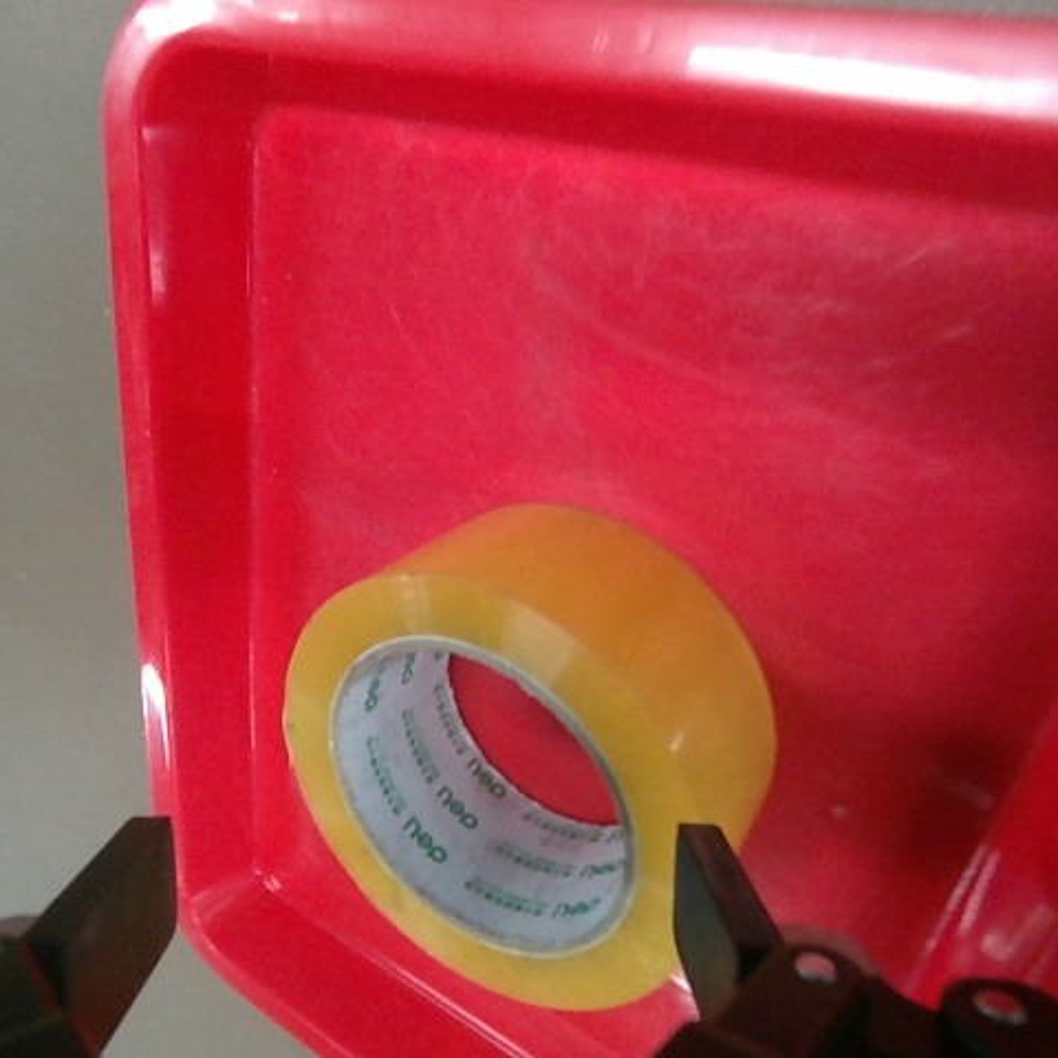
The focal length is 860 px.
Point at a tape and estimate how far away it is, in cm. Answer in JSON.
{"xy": [662, 638], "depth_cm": 17.7}
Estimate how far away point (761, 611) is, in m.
0.192
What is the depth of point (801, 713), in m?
0.194
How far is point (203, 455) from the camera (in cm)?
25.5
